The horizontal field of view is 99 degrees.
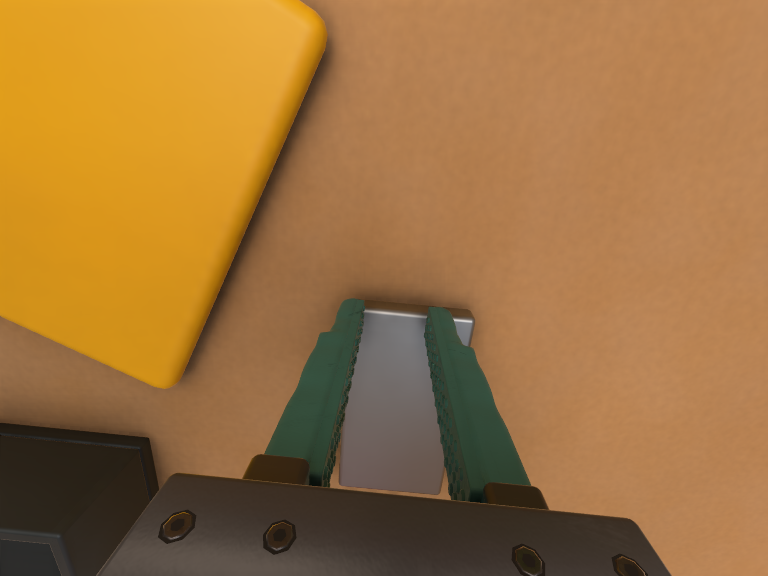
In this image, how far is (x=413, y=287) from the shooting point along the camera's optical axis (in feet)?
0.594

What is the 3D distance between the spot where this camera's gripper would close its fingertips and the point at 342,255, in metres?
0.044

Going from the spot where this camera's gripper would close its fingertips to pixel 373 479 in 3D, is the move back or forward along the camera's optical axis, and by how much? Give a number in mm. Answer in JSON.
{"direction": "forward", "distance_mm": 45}

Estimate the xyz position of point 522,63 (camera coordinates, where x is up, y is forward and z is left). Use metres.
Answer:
(0.098, 0.144, -0.060)

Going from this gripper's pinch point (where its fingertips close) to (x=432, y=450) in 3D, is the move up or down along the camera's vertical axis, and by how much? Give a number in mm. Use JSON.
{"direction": "down", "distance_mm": 85}

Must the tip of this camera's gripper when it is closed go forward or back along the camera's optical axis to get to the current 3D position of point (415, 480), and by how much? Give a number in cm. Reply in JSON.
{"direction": "forward", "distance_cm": 4.4}

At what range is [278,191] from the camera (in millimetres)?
166

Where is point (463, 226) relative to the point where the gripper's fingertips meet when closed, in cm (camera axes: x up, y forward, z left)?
(4.7, 0.1, -3.5)

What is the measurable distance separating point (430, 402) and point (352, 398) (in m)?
0.045

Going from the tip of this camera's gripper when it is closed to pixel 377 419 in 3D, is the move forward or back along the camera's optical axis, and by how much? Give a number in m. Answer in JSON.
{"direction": "forward", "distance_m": 0.028}

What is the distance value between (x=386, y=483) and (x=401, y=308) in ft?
0.400

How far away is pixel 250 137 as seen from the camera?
0.141 meters

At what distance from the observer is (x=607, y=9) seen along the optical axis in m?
0.136

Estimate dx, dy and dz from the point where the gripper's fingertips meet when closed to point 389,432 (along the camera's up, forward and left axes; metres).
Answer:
(-0.072, 0.031, 0.002)

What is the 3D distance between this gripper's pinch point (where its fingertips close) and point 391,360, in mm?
28

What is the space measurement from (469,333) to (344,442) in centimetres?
10.3

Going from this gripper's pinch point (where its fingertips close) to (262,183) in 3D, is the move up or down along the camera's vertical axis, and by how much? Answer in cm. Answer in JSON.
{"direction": "up", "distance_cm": 6.4}

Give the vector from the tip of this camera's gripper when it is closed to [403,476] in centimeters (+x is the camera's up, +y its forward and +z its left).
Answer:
(-10.5, 4.3, -0.7)

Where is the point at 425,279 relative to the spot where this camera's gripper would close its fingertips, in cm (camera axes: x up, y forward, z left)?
(2.0, 1.2, -1.7)

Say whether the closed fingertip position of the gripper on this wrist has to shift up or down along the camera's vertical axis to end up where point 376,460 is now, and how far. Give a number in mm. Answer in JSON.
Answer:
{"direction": "down", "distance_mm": 93}
